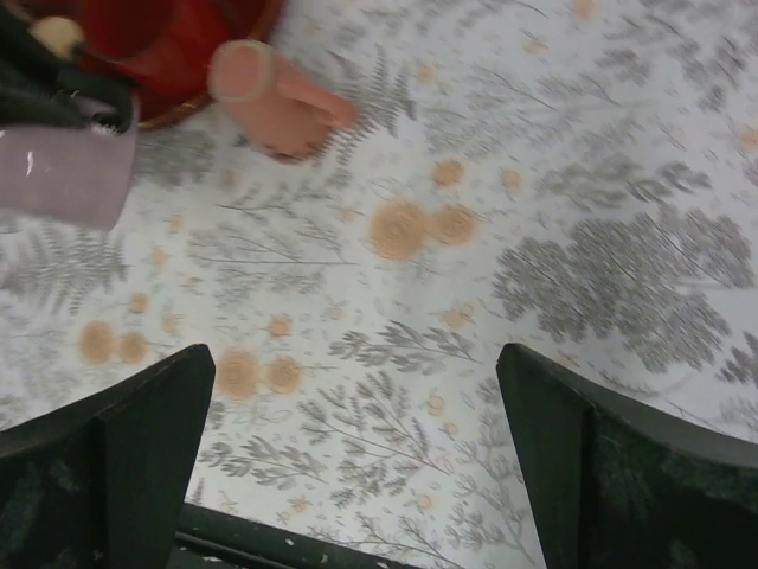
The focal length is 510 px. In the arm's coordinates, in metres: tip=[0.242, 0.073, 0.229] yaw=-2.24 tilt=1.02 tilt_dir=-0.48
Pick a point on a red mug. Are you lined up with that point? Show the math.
Red mug: at (169, 40)
Where the gripper would land if it went straight down: (454, 351)
Offset right in the image ≈ -0.183 m
Offset up in the image ≈ 0.222 m
Image right, in the arm's axes = (cos(yaw), sin(yaw)) = (cos(-2.24), sin(-2.24)) = (-0.620, -0.784)
Image up, in the arm's axes = (-sin(yaw), cos(yaw)) = (0.784, -0.620)
Move = offset right × image right + offset up × image up = -0.183 × (-0.620, -0.784) + 0.222 × (0.784, -0.620) = (0.288, 0.006) m
New position = tip + move = (0.242, 0.073) + (0.288, 0.006) = (0.530, 0.079) m
Length of the move = √(0.288² + 0.006²) = 0.288 m
Lined up (within 0.02 m)? 0.288 ≥ 0.02, so no
